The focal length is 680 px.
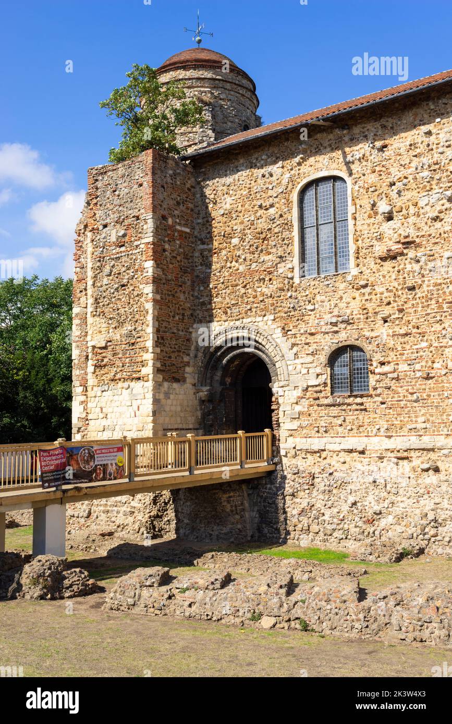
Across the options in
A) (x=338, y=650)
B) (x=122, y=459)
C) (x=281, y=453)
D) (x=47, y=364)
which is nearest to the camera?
(x=338, y=650)

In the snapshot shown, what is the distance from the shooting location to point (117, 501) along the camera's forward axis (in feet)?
57.2

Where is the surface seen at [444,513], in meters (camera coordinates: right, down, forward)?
(4.50, 3.12, 14.02)

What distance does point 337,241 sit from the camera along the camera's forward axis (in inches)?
644

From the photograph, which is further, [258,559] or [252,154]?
[252,154]

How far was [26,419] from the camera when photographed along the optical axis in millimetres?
26297

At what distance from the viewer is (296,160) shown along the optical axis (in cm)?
1697

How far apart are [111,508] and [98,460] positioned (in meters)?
5.01

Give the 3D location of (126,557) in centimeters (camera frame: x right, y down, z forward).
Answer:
(-214, 419, 1459)

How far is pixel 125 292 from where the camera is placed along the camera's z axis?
58.5 ft

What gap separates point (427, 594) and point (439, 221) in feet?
28.6

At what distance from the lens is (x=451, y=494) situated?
551 inches

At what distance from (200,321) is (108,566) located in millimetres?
7215

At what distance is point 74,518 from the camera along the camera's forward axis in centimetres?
1828

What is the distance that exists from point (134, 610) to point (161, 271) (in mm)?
9706

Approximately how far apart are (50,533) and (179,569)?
2486mm

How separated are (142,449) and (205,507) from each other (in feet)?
8.36

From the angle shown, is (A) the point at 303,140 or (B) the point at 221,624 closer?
(B) the point at 221,624

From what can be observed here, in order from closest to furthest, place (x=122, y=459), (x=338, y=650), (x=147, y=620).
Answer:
(x=338, y=650)
(x=147, y=620)
(x=122, y=459)

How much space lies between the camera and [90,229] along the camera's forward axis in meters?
18.8

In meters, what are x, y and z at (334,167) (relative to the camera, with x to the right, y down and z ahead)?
(2.61, -4.65, 16.28)

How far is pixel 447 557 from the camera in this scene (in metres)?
13.7

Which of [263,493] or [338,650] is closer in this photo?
[338,650]
